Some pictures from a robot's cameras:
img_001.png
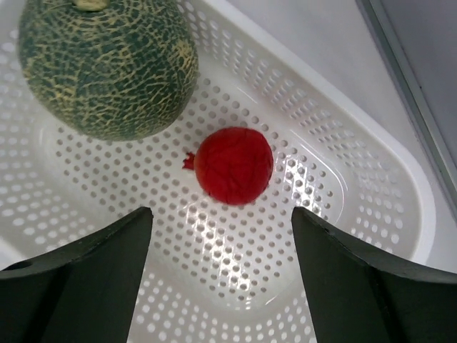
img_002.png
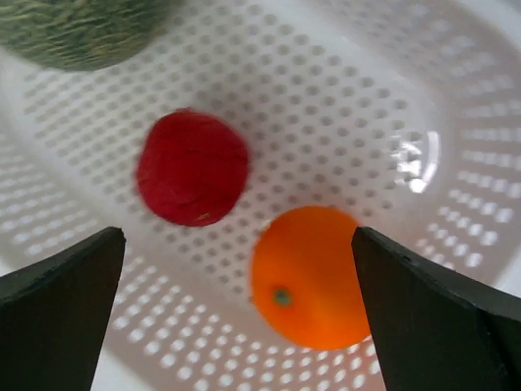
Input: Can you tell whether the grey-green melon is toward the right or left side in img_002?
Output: left
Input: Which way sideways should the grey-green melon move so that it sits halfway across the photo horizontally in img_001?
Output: right
